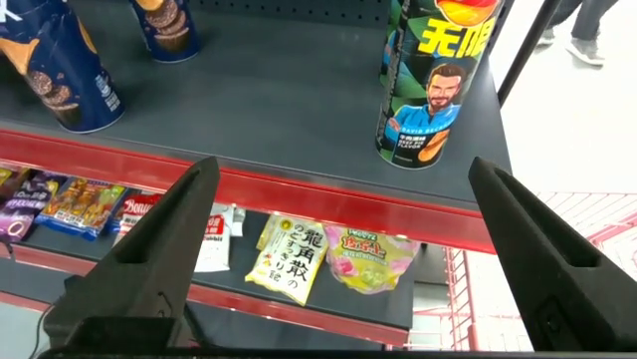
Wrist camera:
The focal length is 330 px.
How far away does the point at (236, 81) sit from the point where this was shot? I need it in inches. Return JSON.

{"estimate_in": 15.4}

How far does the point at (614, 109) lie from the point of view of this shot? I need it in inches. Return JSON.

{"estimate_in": 77.4}

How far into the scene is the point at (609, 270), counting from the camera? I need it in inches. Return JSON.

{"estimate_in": 3.0}

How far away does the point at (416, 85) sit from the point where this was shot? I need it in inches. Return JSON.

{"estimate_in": 9.1}

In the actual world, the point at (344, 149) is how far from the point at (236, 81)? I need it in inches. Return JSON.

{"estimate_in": 6.7}

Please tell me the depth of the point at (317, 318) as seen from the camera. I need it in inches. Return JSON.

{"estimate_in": 25.1}

